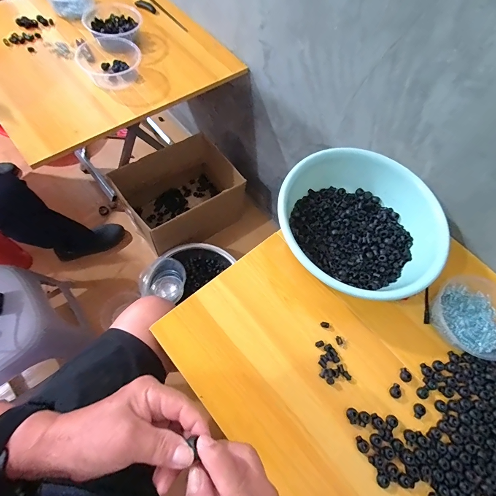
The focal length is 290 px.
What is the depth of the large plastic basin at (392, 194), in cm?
54.6
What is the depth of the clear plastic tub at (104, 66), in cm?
72.6
